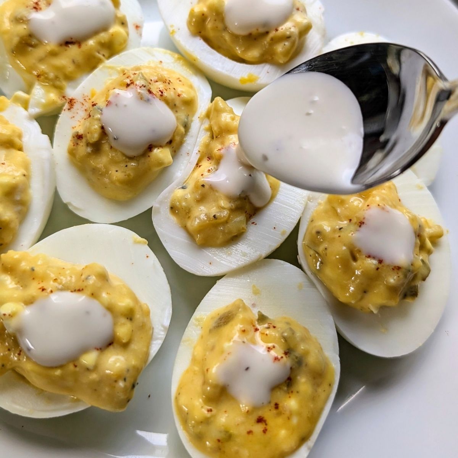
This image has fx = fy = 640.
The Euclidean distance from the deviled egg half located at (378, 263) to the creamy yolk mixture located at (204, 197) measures 5.1 centimetres.
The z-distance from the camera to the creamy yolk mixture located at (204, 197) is 18.1 centimetres.
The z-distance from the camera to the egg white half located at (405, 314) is 18.4 centimetres.
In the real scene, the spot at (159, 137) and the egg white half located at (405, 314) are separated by 8.7 centimetres, point to point.
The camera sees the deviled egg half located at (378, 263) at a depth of 17.4 centimetres.
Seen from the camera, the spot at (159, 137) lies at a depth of 18.6 centimetres.
